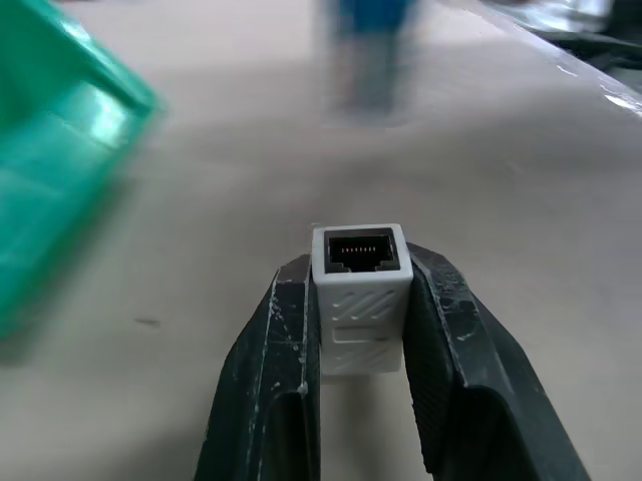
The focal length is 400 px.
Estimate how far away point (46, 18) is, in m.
0.135
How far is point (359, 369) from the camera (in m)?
0.094
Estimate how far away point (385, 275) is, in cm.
7.9
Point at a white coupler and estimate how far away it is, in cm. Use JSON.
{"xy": [361, 276], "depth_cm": 8.0}
